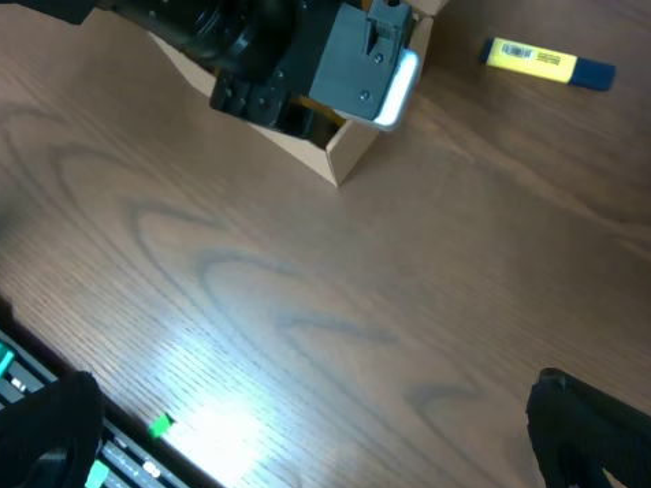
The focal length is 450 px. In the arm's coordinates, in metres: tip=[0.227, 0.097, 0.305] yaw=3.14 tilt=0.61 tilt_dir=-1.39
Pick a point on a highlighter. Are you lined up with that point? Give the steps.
Highlighter: at (509, 55)
Where the gripper would land if lowered vertically: (354, 342)
Error right in the picture: about 0.148 m
Error up in the picture: about 0.263 m
Picture right, in the arm's axes = (cos(yaw), sin(yaw)) = (cos(3.14), sin(3.14)) = (-1.000, 0.002)
Picture up, in the arm's axes = (-sin(yaw), cos(yaw)) = (-0.002, -1.000)
Move = error right * picture right + error up * picture up = 0.148 * (-1.000, 0.002) + 0.263 * (-0.002, -1.000) = (-0.149, -0.263) m
Target = tip + move = (0.227, 0.097) + (-0.149, -0.263) = (0.078, -0.166) m
Distance to move = sqrt((-0.149)^2 + (-0.263)^2) = 0.302 m
Lined up (within 0.02 m)? 0.302 >= 0.02, so no
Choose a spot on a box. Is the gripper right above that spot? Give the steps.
Box: at (333, 159)
Where the gripper would land if lowered vertically: (354, 342)
Error right in the picture: about -0.013 m
Error up in the picture: about 0.147 m
Picture right, in the arm's axes = (cos(yaw), sin(yaw)) = (cos(3.14), sin(3.14)) = (-1.000, 0.002)
Picture up, in the arm's axes = (-sin(yaw), cos(yaw)) = (-0.002, -1.000)
Move = error right * picture right + error up * picture up = -0.013 * (-1.000, 0.002) + 0.147 * (-0.002, -1.000) = (0.013, -0.147) m
Target = tip + move = (0.227, 0.097) + (0.013, -0.147) = (0.240, -0.050) m
Distance to move = sqrt(0.013^2 + (-0.147)^2) = 0.148 m
Lined up (within 0.02 m)? 0.148 >= 0.02, so no
